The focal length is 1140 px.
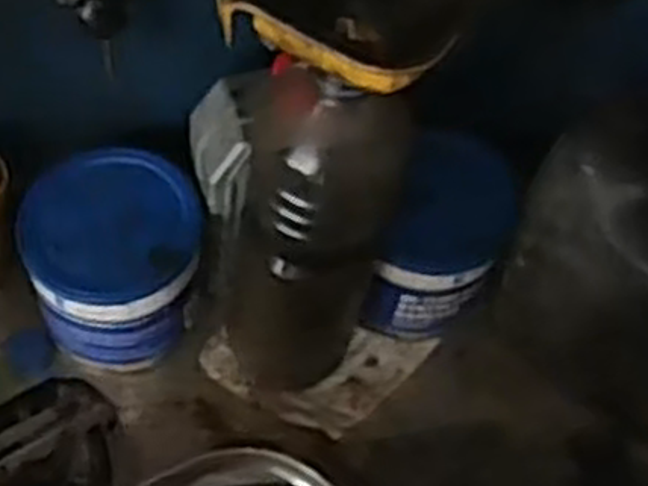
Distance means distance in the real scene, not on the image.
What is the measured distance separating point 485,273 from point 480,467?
0.376ft

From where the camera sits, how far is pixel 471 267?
68.1 cm

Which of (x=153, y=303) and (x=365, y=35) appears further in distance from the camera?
(x=153, y=303)

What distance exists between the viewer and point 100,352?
0.673m

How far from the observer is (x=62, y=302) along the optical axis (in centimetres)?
63.8

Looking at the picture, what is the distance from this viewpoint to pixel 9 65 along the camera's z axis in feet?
2.223

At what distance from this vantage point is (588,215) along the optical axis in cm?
60.5

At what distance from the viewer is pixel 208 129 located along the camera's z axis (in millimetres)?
636

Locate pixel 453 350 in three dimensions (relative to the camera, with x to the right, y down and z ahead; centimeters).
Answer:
(8.2, 6.9, 73.8)

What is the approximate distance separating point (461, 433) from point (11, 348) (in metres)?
0.276

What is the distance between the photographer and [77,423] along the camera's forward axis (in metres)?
0.498

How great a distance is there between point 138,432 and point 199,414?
38 millimetres

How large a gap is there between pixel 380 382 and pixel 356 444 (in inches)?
1.84

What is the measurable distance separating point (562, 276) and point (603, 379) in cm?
9.9

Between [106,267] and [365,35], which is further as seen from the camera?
[106,267]

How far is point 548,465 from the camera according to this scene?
2.206ft

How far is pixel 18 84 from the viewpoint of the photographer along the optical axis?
68.4 cm

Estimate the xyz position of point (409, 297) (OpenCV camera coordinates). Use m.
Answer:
(0.051, 0.032, 0.685)

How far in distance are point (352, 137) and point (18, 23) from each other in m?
0.244

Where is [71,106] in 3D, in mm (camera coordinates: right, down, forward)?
(-154, -83, 691)

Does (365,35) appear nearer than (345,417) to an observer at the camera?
Yes
